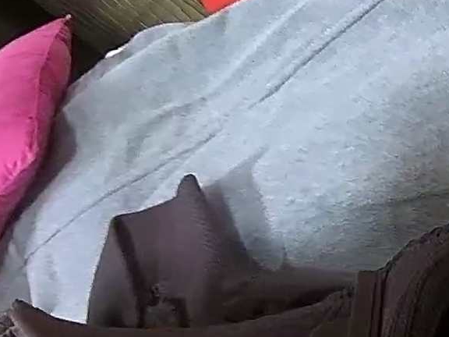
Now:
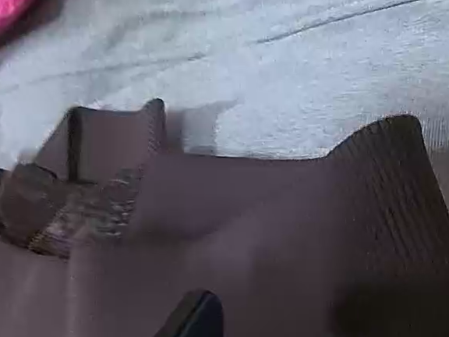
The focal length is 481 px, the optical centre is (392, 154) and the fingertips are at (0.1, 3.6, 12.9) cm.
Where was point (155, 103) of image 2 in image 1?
[188, 179]
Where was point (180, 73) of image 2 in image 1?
[202, 155]
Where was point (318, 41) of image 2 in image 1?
[312, 74]
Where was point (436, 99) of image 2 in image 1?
[426, 69]
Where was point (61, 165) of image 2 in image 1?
[123, 273]
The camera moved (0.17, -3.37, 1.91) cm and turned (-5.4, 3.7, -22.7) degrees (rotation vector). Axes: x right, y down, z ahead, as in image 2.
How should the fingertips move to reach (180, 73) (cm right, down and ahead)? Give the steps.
Same point in image 1: (202, 155)
Lens distortion: large, but it has little effect on this depth
Corrected for the turn = (202, 155) rotated by (5.4, -3.7, 22.7) degrees = (188, 27)
Shift in y = 27 - 73 = -46 px
Pixels from centre = 27 - 154 = -127 px
Depth = (focal length × move down - pixels from centre × move ahead) / shift = (481 × (-3.37) - (-127) × 1.91) / (-46) = (-1620.97 - (-242.57)) / (-46) = -1378.4 / (-46) = 30.0 cm
Right of the camera ≈ -14.4 cm
Down from the camera ≈ -5.5 cm
From the fingertips = (right, down, depth) - fingertips = (-14.4, -5.5, 30.0) - (0.1, 3.6, 12.9) = (-14.5, -9.1, 17.1) cm
Between the fingers? no
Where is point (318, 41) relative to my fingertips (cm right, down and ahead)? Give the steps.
Same point in image 1: (312, 74)
Lens distortion: small
Corrected for the turn = (312, 74) rotated by (5.4, -3.7, 22.7) degrees = (326, -5)
Shift in y = -5 - 41 = -46 px
Pixels from centre = -5 - 154 = -159 px
Depth = (focal length × move down - pixels from centre × move ahead) / shift = (481 × (-3.37) - (-159) × 1.91) / (-46) = (-1620.97 - (-303.69)) / (-46) = -1317.28 / (-46) = 28.6 cm
Right of the camera ≈ -4.5 cm
Down from the camera ≈ -6.9 cm
From the fingertips = (right, down, depth) - fingertips = (-4.5, -6.9, 28.6) - (0.1, 3.6, 12.9) = (-4.6, -10.5, 15.7) cm
Between the fingers? no
